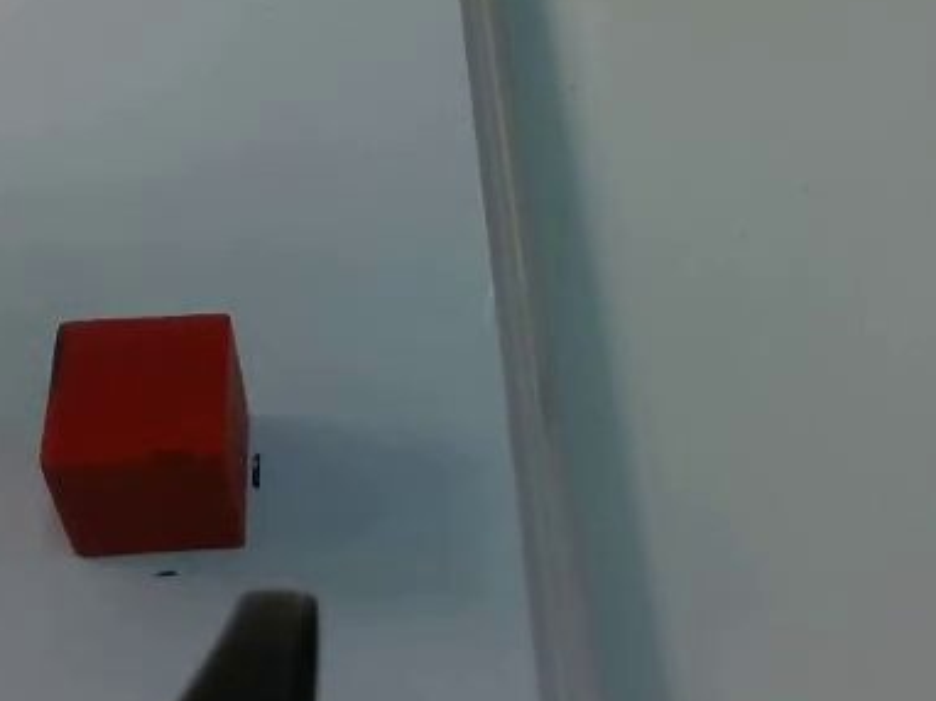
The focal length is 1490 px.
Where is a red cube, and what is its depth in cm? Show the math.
Location: (148, 427)
Endpoints: (138, 320), (150, 552)
Apparent size = sqrt((150 - 138)**2 + (552 - 320)**2) = 232 px
Real size ~ 6.7 cm
Distance from the camera = focal length * real size / apparent size = 1490 * 6.7 / 232 = 43.0 cm
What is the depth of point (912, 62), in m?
0.562
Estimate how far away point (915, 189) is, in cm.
51.9
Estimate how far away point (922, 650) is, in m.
0.407
